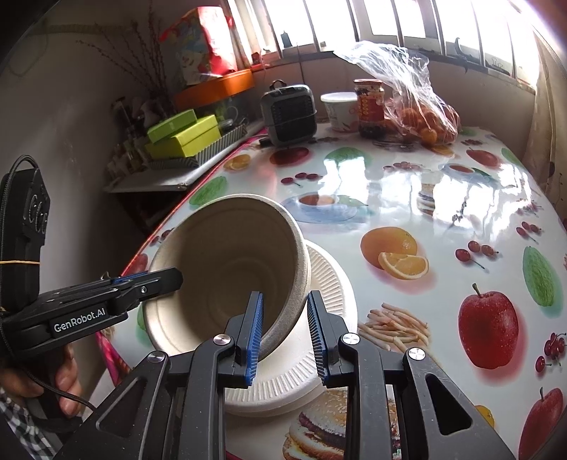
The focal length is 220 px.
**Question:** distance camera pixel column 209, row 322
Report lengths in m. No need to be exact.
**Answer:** Its depth is about 0.16 metres.

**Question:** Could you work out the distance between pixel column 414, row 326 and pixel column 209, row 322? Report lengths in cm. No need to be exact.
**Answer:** It comes to 17 centimetres.

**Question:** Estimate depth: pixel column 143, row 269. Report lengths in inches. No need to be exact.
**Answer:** Roughly 11 inches.

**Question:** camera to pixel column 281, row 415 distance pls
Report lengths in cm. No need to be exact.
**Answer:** It's 12 centimetres away.

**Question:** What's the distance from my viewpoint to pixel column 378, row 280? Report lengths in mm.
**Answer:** Somewhere near 192 millimetres.

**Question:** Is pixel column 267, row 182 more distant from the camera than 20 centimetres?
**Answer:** yes

